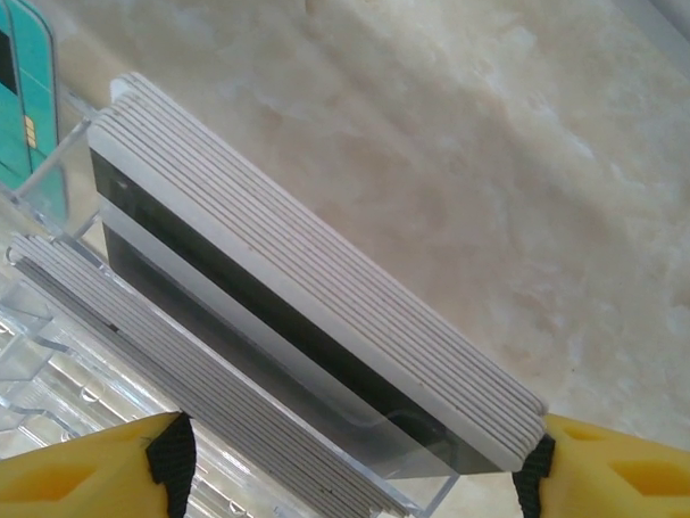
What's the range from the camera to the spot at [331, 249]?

6.9 cm.

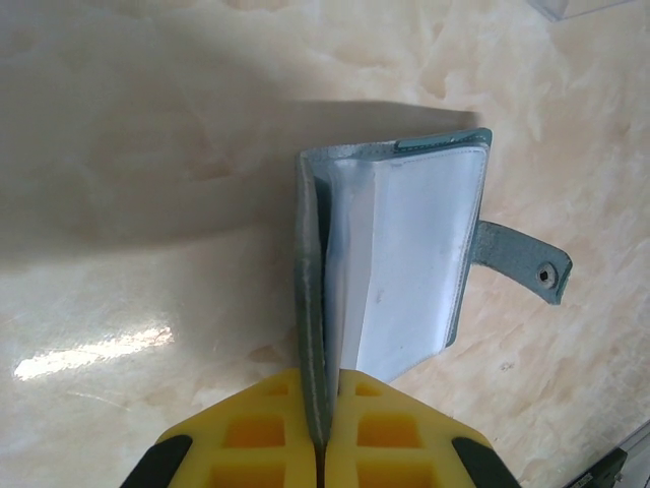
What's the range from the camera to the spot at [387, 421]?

7.1 cm.

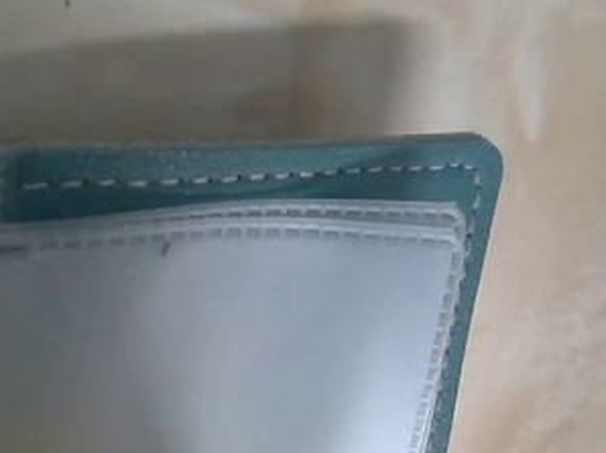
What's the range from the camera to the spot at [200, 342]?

8.4 cm.

